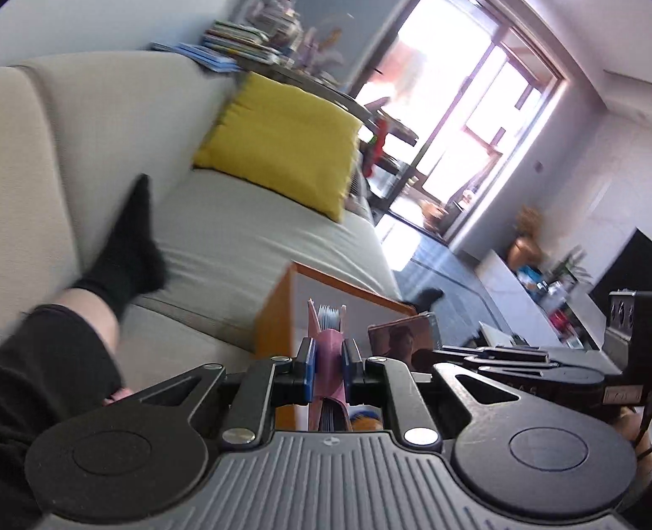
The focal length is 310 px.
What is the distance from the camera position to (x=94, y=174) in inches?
11.57

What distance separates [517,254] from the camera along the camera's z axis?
195.8cm

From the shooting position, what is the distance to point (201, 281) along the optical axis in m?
0.419

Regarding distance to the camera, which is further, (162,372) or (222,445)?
(162,372)

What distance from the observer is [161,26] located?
1.747ft

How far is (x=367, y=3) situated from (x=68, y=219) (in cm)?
187.9

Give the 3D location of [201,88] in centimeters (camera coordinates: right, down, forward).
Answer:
(-28.8, -41.0, 59.7)

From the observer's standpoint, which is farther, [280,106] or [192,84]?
[280,106]

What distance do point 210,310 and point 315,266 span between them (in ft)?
0.809

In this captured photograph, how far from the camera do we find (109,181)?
33.2 cm

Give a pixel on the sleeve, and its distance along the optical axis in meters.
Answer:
(329, 360), 0.124 meters

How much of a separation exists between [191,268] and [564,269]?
2.184 metres

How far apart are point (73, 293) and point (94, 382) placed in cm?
11.4

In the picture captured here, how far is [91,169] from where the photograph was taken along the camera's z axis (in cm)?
28.6

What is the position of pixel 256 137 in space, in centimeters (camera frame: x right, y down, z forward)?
(-17.9, -32.6, 74.1)

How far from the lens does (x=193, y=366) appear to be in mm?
319

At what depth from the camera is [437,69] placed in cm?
169.8
